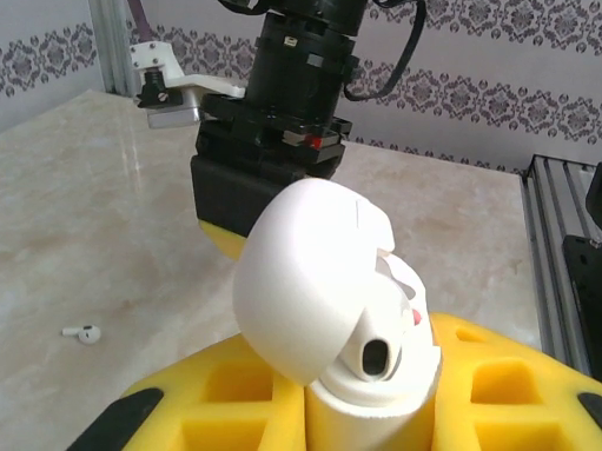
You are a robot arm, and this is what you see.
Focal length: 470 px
For someone standing across from the camera and looking straight back at it, is the earbud near [88, 333] to the left or right of the lid? Answer: right
Reading the image line by line, starting at the top like a page of text, which of the lid or the earbud near [88, 333] comes earlier? Answer: the lid
A guess about which side of the lid the earbud near [88, 333] is on turned out incorrect. Which side was guessed, right or left? Answer: right
If a lamp at the camera lit two equally pale objects, which would get less light, the earbud near [88, 333] or the lid? Answer: the earbud
Moving the earbud near [88, 333] and the lid only sideways so that one eclipses the other as seen from the camera, which does the eclipsing, the earbud near [88, 333] or the lid? Answer: the lid
